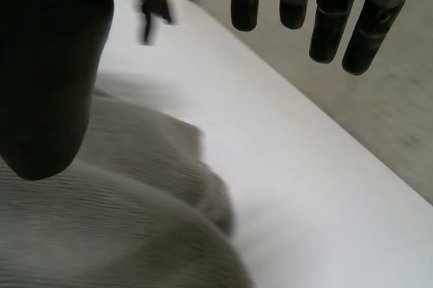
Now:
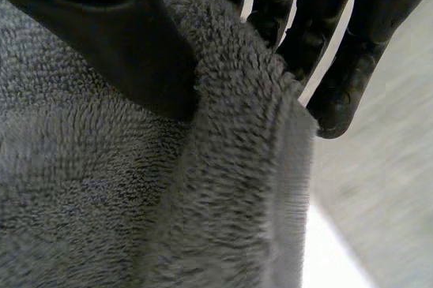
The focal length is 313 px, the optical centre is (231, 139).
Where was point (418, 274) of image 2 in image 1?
out of view
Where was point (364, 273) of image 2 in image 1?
out of view
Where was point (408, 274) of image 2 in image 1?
out of view
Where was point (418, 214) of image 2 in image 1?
out of view
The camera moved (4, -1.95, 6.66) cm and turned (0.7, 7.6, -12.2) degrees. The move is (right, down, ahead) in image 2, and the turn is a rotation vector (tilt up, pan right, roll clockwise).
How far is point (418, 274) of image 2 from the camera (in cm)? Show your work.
Same point in image 1: out of view, so can't triangulate
Depth ~ 53.2 cm
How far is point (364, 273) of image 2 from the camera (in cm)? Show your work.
Same point in image 1: out of view, so can't triangulate
Depth ~ 58.0 cm
